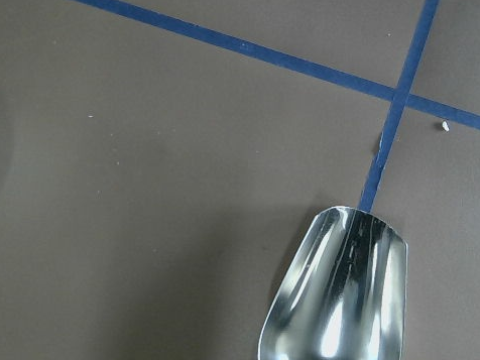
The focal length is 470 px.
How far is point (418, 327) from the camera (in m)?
0.354
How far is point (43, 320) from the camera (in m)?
0.347
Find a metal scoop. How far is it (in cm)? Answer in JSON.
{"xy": [331, 342], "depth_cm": 32.6}
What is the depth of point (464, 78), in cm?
34.8
